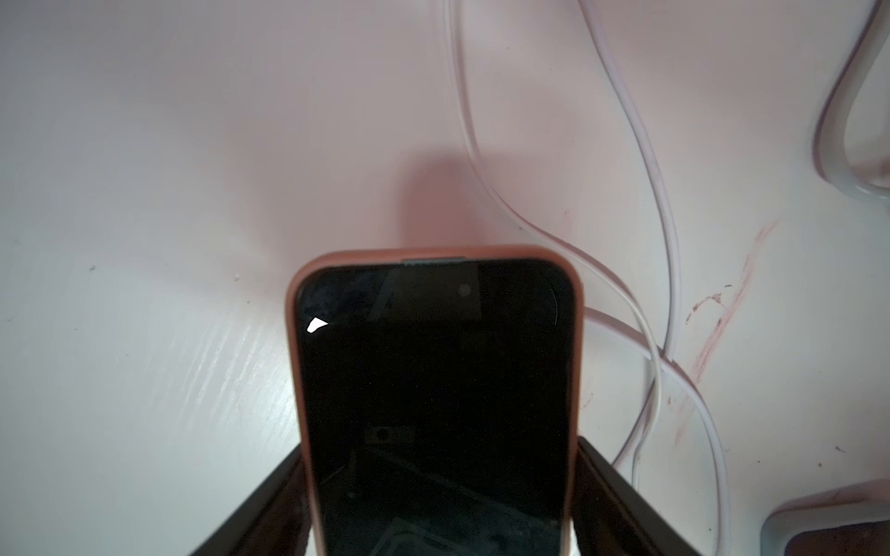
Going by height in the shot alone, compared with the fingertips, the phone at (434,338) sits higher.
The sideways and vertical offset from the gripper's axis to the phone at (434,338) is 0.00 meters to the left and 0.04 meters up.
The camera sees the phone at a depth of 0.08 meters.
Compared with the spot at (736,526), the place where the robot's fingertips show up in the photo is higher.
